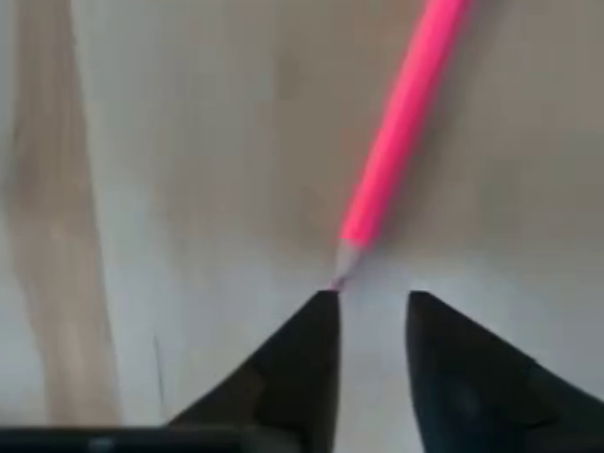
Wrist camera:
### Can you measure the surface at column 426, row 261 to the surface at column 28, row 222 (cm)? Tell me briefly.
Straight line: 10.3 centimetres.

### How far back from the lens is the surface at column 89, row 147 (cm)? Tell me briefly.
About 14.0 centimetres.

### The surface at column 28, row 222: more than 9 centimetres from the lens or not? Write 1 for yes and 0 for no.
1

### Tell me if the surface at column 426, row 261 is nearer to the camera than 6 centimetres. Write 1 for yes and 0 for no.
0

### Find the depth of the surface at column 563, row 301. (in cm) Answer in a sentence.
I'd estimate 14.3 centimetres.

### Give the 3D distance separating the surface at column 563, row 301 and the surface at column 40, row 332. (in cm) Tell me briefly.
13.9 centimetres or so.

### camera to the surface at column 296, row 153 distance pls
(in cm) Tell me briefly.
13.6 centimetres.

